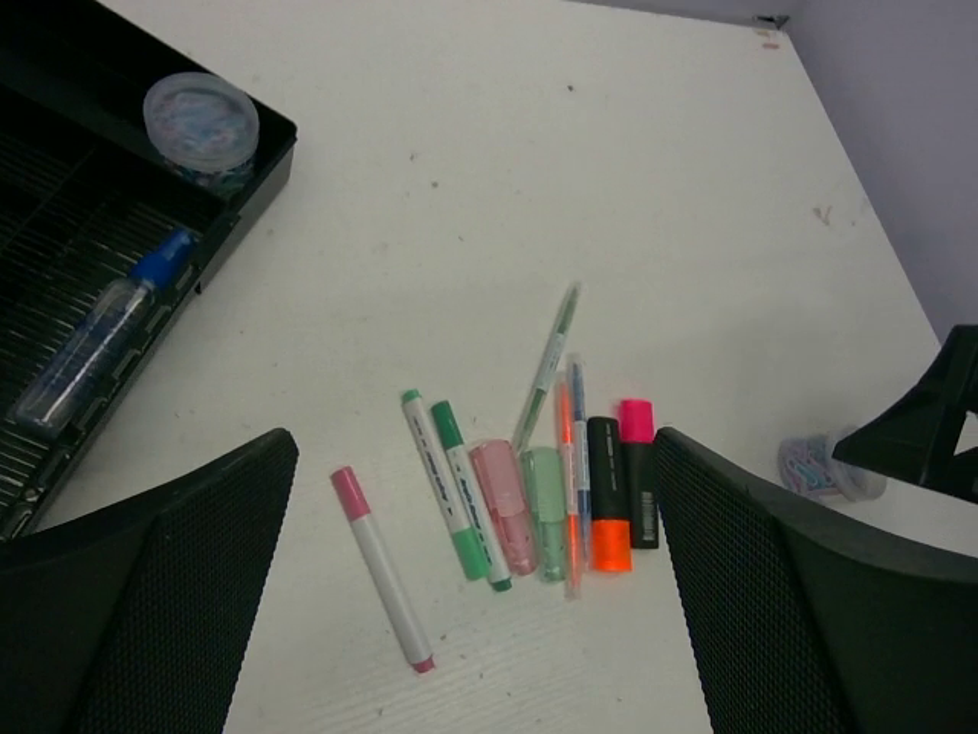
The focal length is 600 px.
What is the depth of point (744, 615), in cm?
9.8
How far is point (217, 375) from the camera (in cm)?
34.1
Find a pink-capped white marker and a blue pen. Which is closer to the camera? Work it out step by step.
Pink-capped white marker: pixel (379, 569), depth ≈ 33.4 cm
Blue pen: pixel (100, 329), depth ≈ 29.7 cm
Depths: 29.7 < 33.4
Closer to the camera: blue pen
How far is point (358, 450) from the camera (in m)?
0.359
